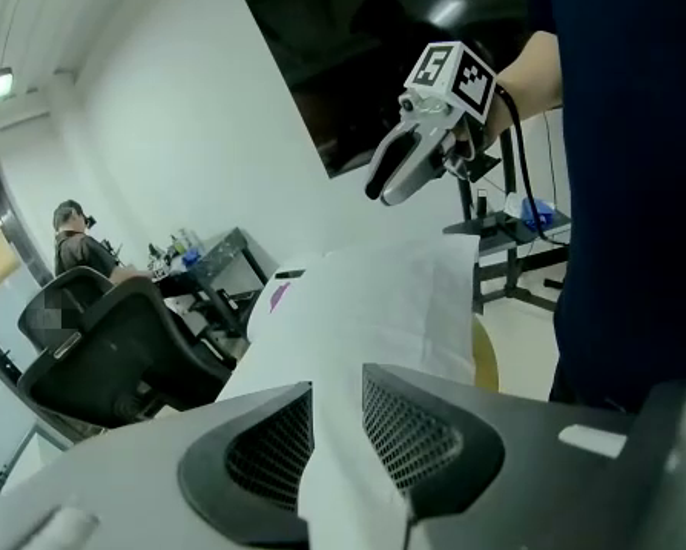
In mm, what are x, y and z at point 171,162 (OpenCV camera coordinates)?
(-1180, -759, 1249)

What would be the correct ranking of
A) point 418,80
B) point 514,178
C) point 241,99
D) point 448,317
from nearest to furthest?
point 418,80 → point 448,317 → point 514,178 → point 241,99

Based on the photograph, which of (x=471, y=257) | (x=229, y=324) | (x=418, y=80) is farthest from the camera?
(x=229, y=324)

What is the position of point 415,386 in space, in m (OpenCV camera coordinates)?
(0.027, 0.041, 0.080)

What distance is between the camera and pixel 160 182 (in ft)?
4.45

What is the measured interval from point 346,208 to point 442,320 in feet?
3.55

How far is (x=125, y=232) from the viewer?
5.001 feet

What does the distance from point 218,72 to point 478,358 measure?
161.1 centimetres

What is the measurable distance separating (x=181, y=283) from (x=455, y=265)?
1.38 meters

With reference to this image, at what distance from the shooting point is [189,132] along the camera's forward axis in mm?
1114

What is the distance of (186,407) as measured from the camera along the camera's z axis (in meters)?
0.62

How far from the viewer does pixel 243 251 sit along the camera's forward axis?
152.3 cm

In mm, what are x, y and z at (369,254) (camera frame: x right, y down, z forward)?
(49, -39, 429)

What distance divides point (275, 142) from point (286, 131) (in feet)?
0.29

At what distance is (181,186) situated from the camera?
1353mm

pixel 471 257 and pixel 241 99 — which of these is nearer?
pixel 471 257

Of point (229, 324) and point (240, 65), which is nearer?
point (240, 65)

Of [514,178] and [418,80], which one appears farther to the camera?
[514,178]

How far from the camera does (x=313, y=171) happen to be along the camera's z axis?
116.9cm

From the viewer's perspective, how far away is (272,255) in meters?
1.58

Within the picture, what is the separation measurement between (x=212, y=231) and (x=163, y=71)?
1139mm

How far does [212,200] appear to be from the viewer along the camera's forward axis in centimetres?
138.0

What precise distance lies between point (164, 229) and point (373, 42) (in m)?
1.98
